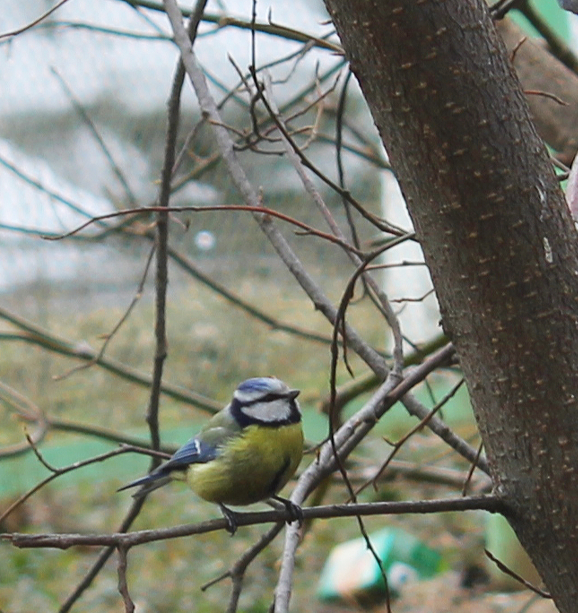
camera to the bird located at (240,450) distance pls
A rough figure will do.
751 millimetres.
